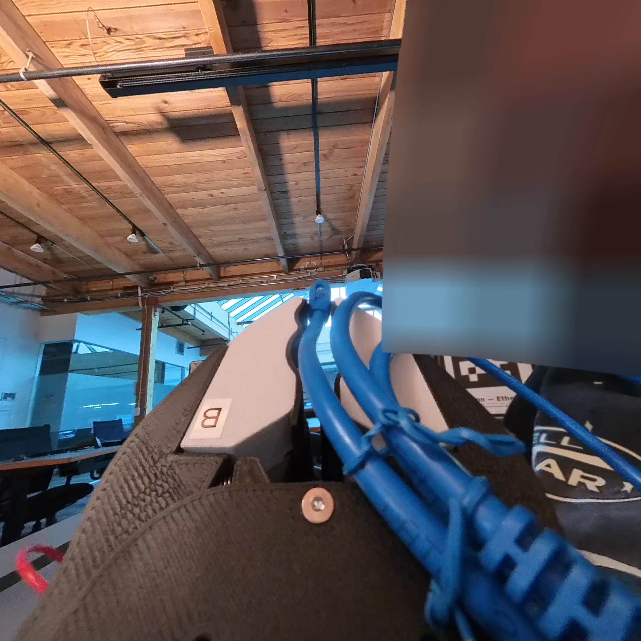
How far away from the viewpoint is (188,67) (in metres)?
1.758

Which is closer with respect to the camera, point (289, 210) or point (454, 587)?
point (454, 587)

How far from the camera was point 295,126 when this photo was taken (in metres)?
2.580

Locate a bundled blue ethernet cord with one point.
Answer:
(322, 388)

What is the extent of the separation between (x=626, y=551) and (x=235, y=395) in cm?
25.0

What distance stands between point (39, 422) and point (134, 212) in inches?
148.79

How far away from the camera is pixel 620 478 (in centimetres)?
19.4

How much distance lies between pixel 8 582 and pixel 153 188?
3493mm

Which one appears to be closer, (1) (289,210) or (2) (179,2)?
(2) (179,2)

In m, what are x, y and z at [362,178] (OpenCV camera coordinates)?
(0.513, -1.731, 3.269)

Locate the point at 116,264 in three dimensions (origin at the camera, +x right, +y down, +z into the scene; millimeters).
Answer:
(-3032, -834, 3988)

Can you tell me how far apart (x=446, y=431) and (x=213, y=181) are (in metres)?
3.662

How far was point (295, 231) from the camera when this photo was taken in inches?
162.83

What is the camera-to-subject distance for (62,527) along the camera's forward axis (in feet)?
1.973

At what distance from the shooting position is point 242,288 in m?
4.784

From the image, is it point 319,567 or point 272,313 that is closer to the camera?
point 319,567

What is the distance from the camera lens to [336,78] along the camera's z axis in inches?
87.57

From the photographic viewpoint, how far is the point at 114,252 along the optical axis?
3.993 meters
